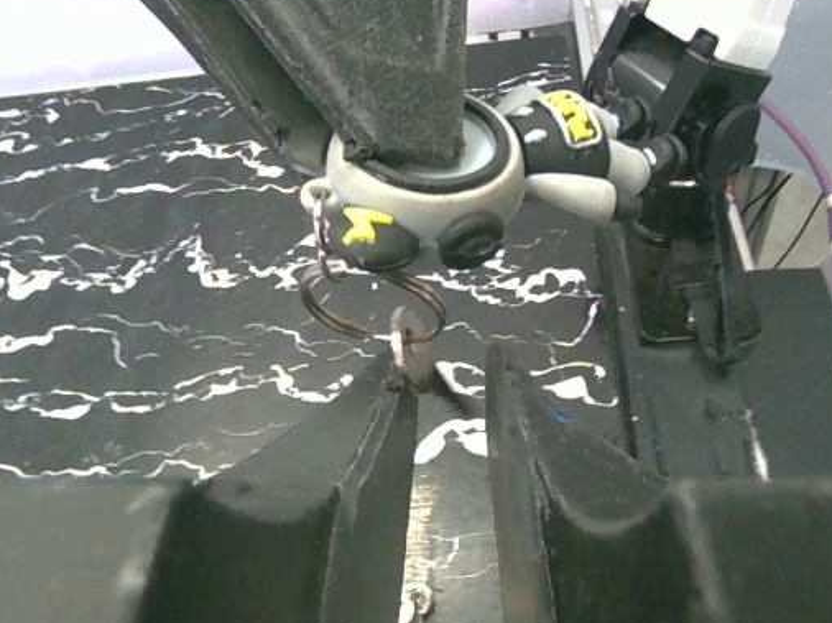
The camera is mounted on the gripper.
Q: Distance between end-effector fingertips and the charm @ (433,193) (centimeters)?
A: 6.6 cm
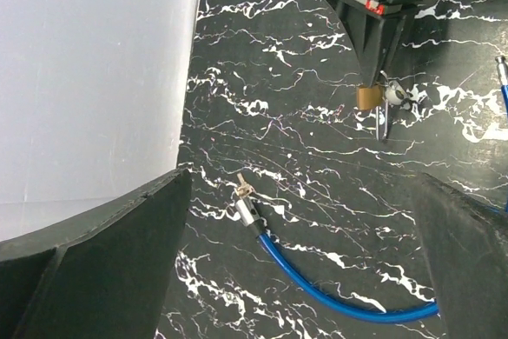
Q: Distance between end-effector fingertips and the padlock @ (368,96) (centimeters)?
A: 27.3 cm
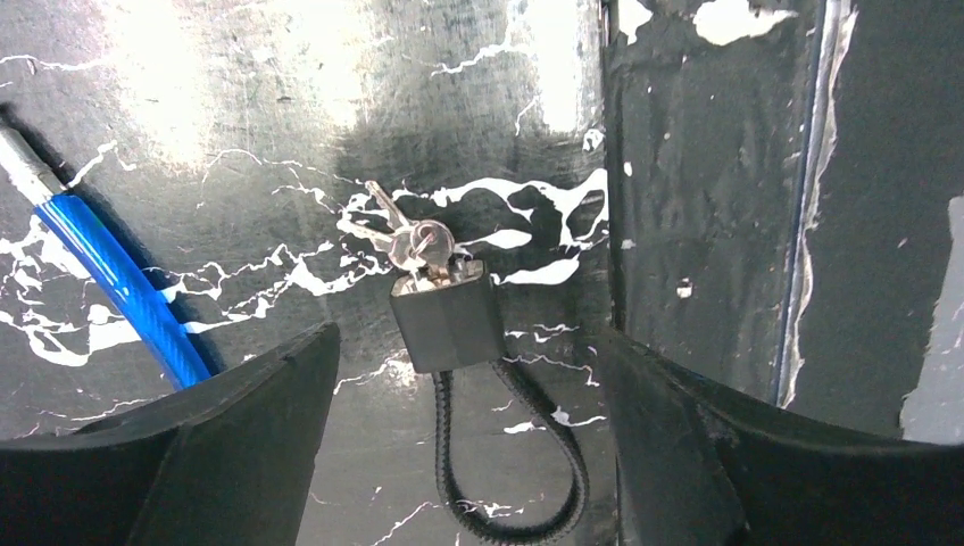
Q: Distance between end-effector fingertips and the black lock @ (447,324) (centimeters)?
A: 2.1 cm
